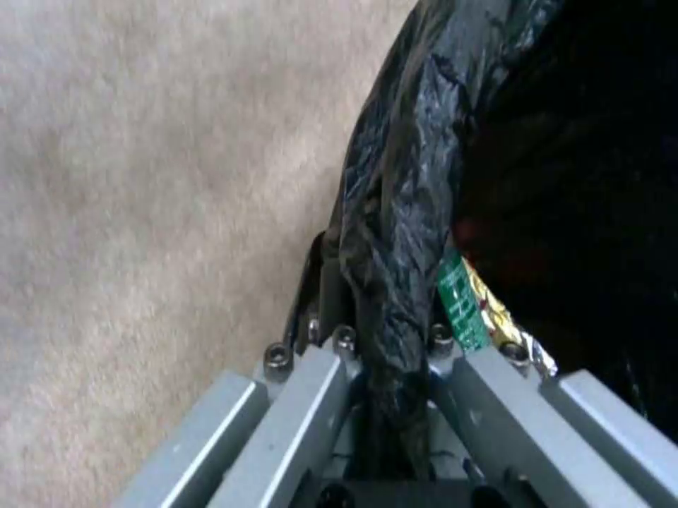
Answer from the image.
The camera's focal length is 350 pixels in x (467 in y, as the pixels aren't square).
In camera coordinates, pixel column 227, row 339 has a depth of 13.1 inches.
The straight-line distance between pixel column 355, row 23 and pixel column 106, row 65 is 11.0 inches.
Comparing pixel column 106, row 65 and pixel column 355, row 23, the more distant object is pixel column 355, row 23.
The estimated depth of pixel column 203, row 185 from the camera is 13.6 inches.
In camera coordinates, pixel column 138, row 259 has a depth of 12.4 inches.
The distance between the lens and pixel column 186, row 317 is 12.8 inches.
In this image, the depth of pixel column 21, row 60 is roughly 11.9 inches.
